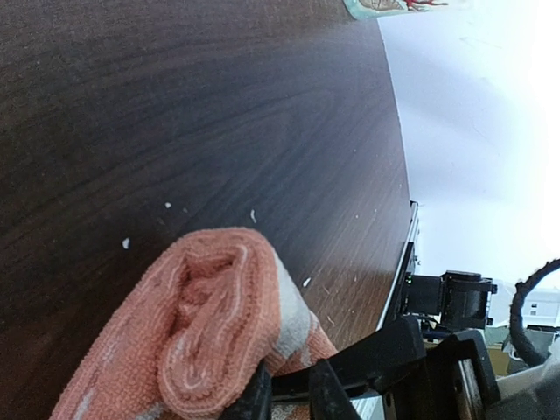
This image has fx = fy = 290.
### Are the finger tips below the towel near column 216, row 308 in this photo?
yes

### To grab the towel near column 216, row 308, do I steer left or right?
left

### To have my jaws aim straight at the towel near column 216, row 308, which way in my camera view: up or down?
up

